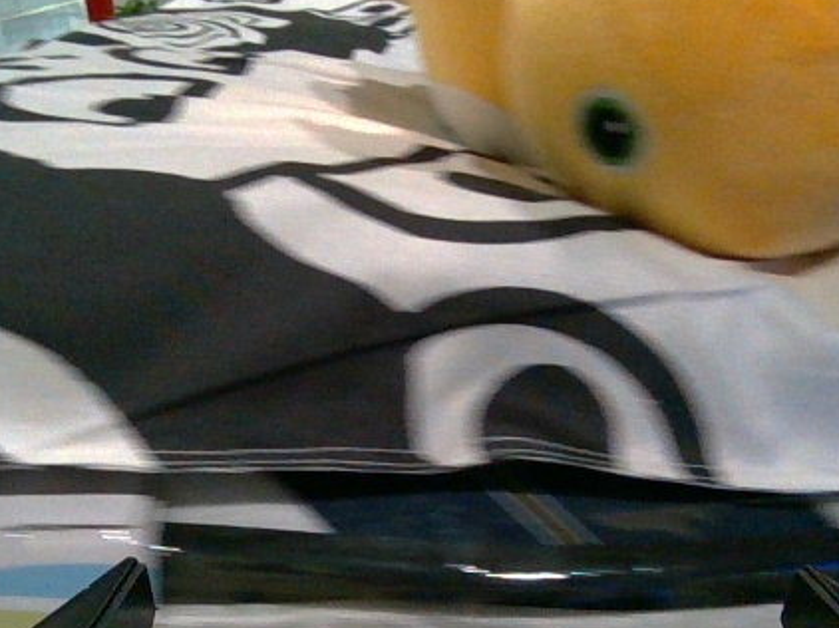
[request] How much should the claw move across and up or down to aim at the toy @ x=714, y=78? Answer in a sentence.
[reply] You'd go 56 mm to the right and 51 mm up.
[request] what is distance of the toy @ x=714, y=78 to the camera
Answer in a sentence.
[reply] The toy @ x=714, y=78 sits about 159 mm away.
